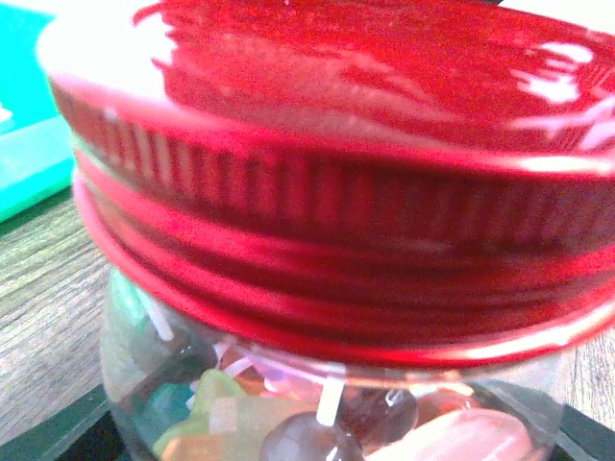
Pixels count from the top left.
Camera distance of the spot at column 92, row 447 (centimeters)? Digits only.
5.3
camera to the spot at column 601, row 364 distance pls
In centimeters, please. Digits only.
17.3
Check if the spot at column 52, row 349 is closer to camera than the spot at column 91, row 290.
yes
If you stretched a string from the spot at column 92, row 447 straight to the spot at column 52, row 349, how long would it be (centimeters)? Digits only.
11.7
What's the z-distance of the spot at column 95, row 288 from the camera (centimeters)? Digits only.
17.1
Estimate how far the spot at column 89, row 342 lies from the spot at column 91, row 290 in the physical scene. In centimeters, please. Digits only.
2.9
